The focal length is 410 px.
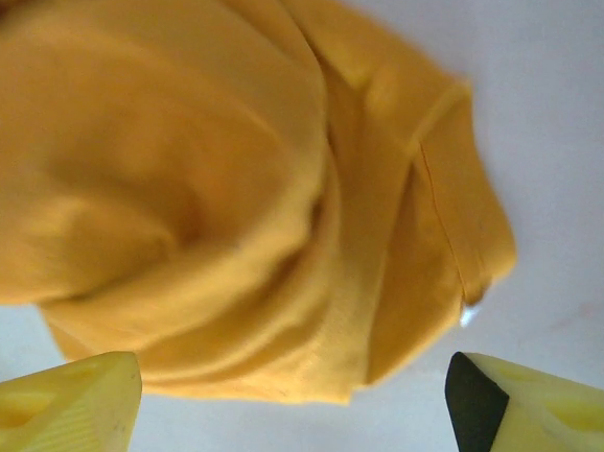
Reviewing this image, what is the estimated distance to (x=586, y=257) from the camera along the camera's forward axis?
167 mm

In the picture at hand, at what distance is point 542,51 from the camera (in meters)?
0.15

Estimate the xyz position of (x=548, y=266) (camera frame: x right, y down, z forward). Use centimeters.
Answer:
(10.1, 1.7, 17.0)

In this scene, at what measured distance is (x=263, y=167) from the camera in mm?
124

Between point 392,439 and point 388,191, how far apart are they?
0.12 metres

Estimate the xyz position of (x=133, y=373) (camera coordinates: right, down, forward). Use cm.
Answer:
(-3.8, 3.3, 9.0)

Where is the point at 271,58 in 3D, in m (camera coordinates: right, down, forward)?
(-0.010, -0.056, 0.137)

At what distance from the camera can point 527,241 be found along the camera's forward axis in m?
0.17

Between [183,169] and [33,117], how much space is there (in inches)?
1.96

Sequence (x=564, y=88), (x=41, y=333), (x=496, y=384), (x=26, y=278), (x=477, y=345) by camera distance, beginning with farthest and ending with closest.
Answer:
(x=41, y=333) → (x=477, y=345) → (x=564, y=88) → (x=26, y=278) → (x=496, y=384)

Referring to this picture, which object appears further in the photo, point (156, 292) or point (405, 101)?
point (405, 101)

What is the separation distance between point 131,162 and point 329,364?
103mm

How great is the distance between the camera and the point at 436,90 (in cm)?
16.2

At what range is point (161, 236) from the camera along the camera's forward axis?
129mm

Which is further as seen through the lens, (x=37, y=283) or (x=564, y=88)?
(x=564, y=88)

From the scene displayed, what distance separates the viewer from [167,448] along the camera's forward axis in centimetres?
23.4

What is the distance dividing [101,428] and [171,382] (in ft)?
0.23

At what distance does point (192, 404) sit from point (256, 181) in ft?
0.51

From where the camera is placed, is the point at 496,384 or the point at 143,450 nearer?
the point at 496,384

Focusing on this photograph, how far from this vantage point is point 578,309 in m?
0.17

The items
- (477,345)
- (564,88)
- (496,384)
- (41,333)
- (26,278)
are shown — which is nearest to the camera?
(496,384)

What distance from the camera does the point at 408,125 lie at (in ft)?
0.54

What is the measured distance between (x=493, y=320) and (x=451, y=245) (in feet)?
0.14
